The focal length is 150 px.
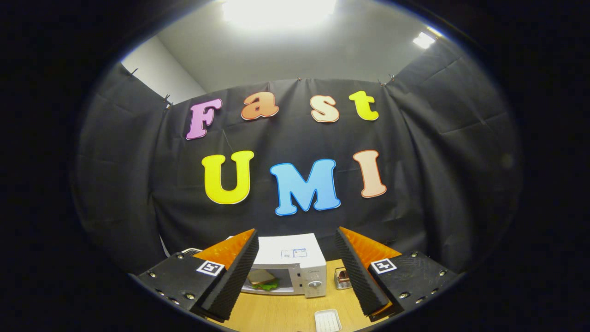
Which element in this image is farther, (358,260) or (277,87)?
(277,87)

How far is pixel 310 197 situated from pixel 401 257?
68.5 centimetres

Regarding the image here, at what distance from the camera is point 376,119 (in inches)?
32.60

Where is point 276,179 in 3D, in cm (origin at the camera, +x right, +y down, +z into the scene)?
(-9.7, 5.8, 74.3)

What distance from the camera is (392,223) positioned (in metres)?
0.703

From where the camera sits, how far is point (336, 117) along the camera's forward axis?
821mm

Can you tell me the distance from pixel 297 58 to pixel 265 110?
1.417 meters

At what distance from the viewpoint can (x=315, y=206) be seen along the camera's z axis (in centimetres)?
73.6

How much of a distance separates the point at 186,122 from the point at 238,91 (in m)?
0.424

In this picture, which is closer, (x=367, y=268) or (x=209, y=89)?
(x=367, y=268)

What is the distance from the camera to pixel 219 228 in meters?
0.661

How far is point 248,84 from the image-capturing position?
0.832 m

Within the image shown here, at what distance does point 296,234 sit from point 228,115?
2.837 feet

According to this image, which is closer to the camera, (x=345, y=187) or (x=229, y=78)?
(x=345, y=187)

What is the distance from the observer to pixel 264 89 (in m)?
0.823

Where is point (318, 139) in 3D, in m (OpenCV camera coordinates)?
(0.124, -0.185, 0.793)

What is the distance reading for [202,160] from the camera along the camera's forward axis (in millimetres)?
713
